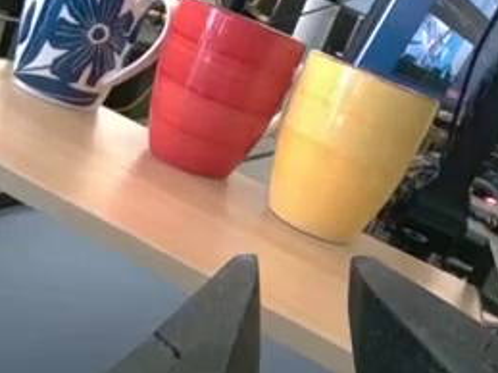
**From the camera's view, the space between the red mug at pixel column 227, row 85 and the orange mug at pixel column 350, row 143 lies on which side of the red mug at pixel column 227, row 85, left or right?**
right

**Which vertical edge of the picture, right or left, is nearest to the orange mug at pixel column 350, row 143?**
right

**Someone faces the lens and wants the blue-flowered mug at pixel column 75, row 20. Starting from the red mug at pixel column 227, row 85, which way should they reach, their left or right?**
right

